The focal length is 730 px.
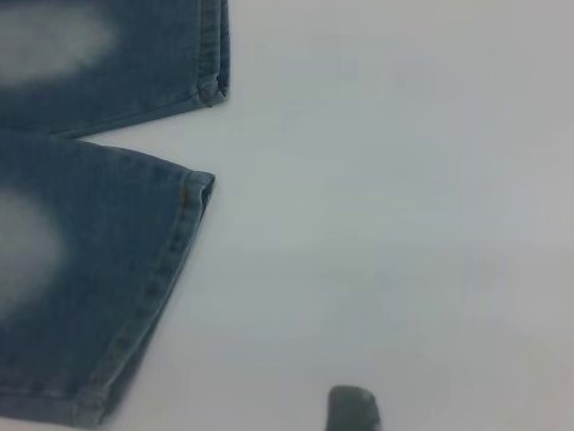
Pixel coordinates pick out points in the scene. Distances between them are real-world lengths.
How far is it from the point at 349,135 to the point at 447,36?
12.0 centimetres

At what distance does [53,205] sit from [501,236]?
0.299 m

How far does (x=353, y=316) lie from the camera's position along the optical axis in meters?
0.442

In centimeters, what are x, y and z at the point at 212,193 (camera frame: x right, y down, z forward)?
(-5.1, -1.5, 50.1)

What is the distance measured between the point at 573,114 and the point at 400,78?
0.122 metres

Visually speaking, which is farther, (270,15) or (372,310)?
(270,15)

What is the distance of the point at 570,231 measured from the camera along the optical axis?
1.524 ft

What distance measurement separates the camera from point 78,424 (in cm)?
41.6

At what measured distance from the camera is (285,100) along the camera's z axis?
0.542 metres

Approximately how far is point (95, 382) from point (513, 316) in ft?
0.819

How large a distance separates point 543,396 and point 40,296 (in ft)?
1.012

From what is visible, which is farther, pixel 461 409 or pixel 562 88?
pixel 562 88

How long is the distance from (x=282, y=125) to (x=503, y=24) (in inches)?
7.49

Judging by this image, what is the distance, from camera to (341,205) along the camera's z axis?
0.487m

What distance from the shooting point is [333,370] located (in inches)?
16.69

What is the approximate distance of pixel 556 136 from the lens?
1.663 feet

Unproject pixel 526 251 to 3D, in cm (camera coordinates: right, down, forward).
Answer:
(14.9, 2.2, 45.9)

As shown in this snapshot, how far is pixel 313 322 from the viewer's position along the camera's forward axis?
0.442 metres

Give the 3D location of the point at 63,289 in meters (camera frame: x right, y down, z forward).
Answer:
(-0.143, 0.048, 0.467)

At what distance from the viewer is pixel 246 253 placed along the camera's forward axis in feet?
1.548

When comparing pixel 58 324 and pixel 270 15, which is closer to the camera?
pixel 58 324
